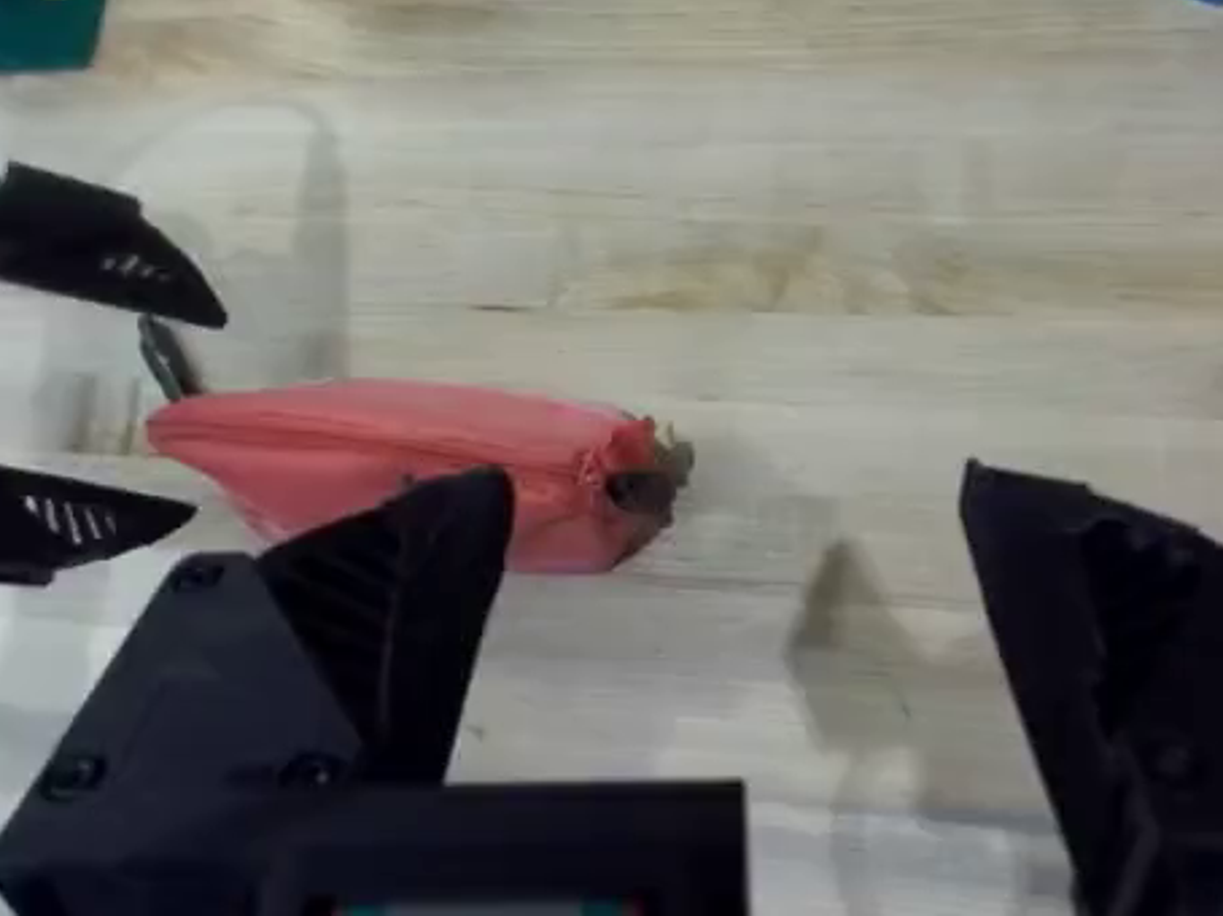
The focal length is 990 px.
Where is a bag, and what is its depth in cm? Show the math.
Pixel: (316, 448)
Edge pixels: (150, 437), (672, 499)
Apparent size = √((672 − 150)² + (499 − 437)²) = 526 px
Real size ≈ 23.8 cm
Distance from the camera = focal length × real size ÷ apparent size = 990 × 23.8 ÷ 526 = 44.8 cm
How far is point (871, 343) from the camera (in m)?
0.471
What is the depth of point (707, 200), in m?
0.505
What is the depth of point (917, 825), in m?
0.422
